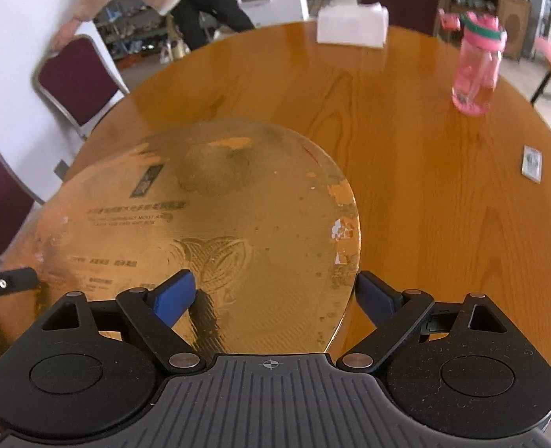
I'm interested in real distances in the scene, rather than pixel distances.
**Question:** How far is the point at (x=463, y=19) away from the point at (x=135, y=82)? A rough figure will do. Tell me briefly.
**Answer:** Somewhere around 307 centimetres.

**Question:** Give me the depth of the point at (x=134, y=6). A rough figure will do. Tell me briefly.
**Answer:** Estimated at 249 centimetres.

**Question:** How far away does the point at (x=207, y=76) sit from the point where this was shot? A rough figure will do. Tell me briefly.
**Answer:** It's roughly 57 centimetres from the lens.

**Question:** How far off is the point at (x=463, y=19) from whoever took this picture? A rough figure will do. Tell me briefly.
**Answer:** The camera is 28 centimetres from the point at (x=463, y=19).

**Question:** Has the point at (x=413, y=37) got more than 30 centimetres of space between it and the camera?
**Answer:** yes

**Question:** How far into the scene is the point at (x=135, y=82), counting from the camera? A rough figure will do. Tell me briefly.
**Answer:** Looks like 254 centimetres.

